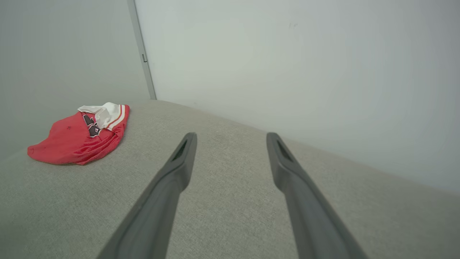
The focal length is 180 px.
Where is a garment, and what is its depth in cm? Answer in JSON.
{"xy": [72, 141], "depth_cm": 36.5}
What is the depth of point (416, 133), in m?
0.41
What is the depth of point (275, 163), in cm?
8.6
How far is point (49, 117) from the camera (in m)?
0.57
